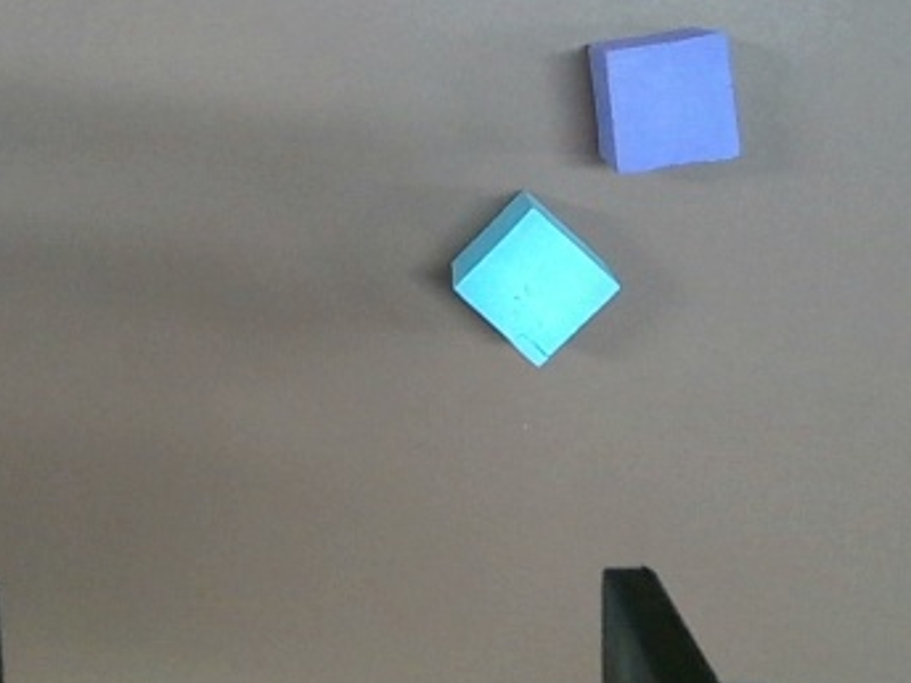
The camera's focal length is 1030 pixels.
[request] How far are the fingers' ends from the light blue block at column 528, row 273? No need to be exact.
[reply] The gap is 364 millimeters.
